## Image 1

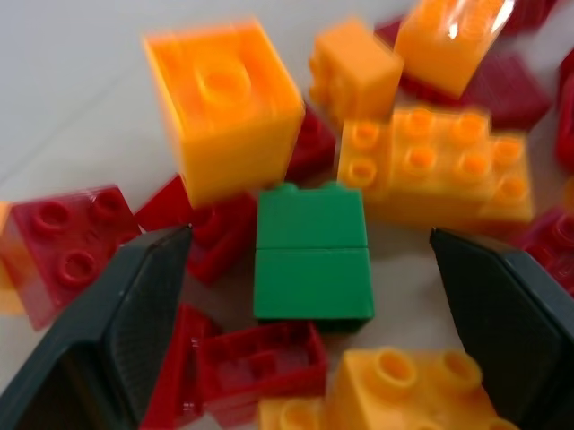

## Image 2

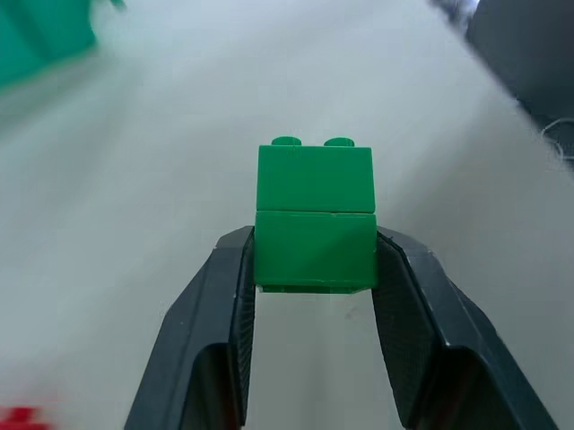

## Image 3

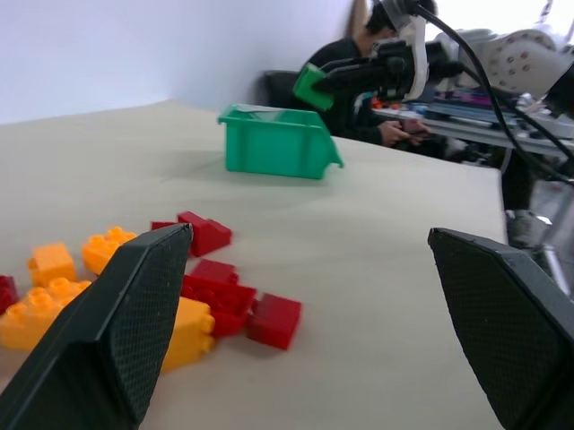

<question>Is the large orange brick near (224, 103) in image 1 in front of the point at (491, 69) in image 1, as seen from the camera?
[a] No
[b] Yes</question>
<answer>[b]</answer>
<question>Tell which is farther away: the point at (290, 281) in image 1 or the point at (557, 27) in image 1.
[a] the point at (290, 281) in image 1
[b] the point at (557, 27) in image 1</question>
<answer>[b]</answer>
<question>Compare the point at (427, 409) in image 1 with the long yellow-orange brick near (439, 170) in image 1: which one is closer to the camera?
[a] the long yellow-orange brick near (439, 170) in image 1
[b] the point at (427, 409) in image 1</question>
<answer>[b]</answer>
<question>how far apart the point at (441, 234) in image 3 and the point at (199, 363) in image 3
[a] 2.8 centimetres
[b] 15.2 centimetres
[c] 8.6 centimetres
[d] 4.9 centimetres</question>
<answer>[b]</answer>
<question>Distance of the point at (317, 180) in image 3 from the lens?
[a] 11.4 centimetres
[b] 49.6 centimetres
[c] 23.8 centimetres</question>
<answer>[b]</answer>
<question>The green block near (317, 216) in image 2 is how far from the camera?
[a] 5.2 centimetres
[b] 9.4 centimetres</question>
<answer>[b]</answer>
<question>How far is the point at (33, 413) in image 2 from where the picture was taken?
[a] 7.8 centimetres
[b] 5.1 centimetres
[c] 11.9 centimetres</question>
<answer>[c]</answer>
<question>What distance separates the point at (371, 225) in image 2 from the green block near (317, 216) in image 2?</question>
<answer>1.4 centimetres</answer>
